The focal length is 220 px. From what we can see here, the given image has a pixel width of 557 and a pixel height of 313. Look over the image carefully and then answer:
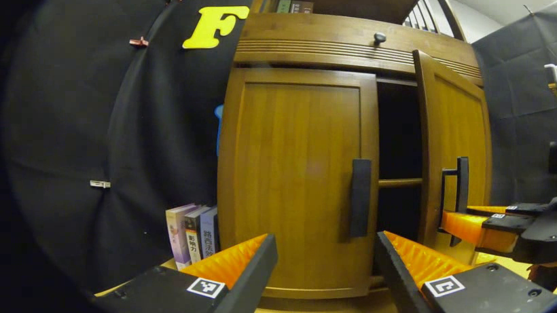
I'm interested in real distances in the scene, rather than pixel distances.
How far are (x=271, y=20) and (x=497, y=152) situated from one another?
1303mm

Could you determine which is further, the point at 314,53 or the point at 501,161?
the point at 501,161

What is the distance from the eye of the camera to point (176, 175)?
82.3 cm

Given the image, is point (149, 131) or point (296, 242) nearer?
point (296, 242)

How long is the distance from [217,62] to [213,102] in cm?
21.5

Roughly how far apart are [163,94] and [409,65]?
0.914 meters

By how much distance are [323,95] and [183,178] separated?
0.697 meters

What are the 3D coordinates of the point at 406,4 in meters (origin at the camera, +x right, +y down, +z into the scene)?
(0.506, -0.728, 0.578)

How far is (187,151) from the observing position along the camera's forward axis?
833mm

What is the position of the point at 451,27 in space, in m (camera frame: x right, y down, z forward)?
(0.493, -0.429, 0.376)

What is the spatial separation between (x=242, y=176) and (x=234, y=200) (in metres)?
0.050

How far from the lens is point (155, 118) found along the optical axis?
0.811m

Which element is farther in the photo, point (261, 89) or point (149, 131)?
point (149, 131)

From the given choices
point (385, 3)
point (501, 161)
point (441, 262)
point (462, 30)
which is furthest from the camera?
point (501, 161)

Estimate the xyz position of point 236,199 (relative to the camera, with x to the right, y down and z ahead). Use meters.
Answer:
(-0.074, 0.085, 0.369)

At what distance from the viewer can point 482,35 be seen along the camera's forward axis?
3.647 ft

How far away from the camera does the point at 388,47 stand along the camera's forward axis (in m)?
0.351

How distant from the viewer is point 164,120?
81.9 centimetres

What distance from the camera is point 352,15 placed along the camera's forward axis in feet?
2.471

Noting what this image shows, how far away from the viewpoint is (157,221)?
31.18 inches

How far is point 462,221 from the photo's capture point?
172 mm

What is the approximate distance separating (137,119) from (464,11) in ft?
9.752

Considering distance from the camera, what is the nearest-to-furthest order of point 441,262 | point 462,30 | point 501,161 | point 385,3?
point 441,262
point 462,30
point 385,3
point 501,161
